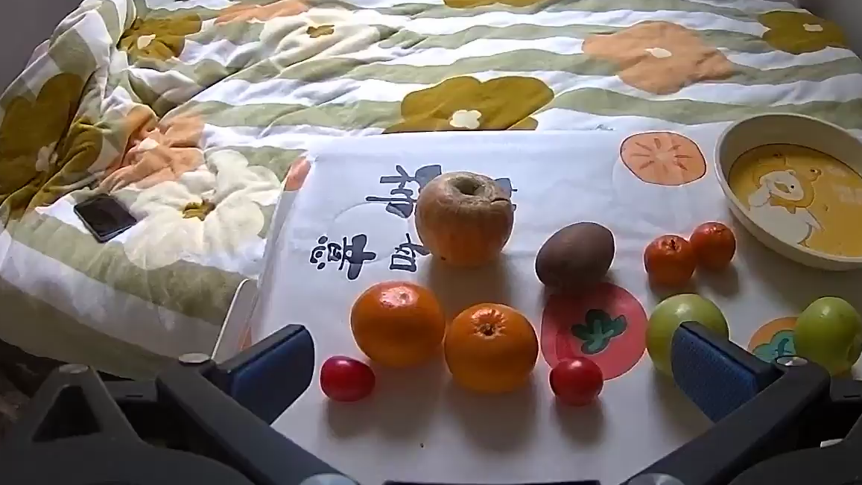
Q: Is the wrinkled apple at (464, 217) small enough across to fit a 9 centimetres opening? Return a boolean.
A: true
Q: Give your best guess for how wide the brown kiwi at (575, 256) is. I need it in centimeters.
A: 5.7 centimetres
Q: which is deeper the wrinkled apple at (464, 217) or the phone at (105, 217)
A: the phone
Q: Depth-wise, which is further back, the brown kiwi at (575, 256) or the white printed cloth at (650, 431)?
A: the brown kiwi
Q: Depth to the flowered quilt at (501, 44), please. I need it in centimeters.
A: 107.3 centimetres
